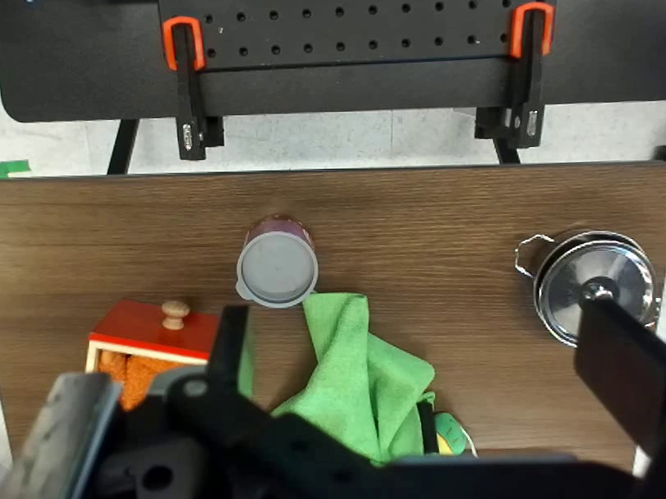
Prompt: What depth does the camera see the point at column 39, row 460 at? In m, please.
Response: Looks like 0.093 metres.

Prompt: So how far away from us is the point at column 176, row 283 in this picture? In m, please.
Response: Approximately 0.548 metres.

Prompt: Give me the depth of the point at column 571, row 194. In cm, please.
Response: I'd say 54.1 centimetres.

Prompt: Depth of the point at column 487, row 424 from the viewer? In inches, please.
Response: Maybe 23.9 inches.

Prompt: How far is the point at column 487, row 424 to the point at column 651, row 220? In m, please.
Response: Roughly 0.248 metres.

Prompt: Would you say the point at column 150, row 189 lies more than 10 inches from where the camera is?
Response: Yep

